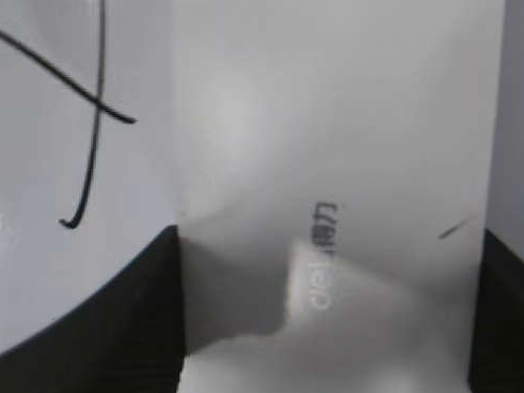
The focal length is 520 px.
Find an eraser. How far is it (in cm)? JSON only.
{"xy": [330, 168], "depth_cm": 9.4}
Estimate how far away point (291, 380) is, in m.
0.105
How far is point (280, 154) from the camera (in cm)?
9.5
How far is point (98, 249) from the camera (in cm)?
14.4
